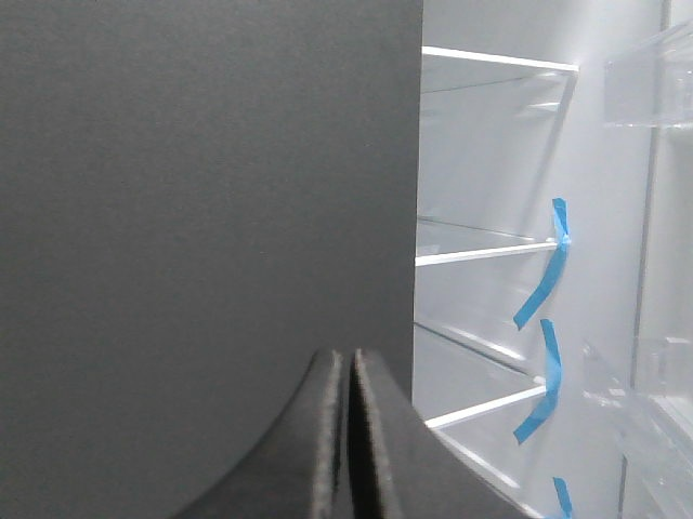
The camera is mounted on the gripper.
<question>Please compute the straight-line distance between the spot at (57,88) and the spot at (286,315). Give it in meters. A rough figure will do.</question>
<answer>approx 0.20 m</answer>
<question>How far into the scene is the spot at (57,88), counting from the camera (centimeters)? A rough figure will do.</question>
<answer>28 cm or so.</answer>
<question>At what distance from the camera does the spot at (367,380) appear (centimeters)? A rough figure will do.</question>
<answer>10 cm or so.</answer>
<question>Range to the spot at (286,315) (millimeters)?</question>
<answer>Somewhere near 376 mm.</answer>
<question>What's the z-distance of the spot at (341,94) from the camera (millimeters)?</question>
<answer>Depth: 363 mm.</answer>
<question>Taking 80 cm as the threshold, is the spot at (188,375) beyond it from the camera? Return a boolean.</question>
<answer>False</answer>
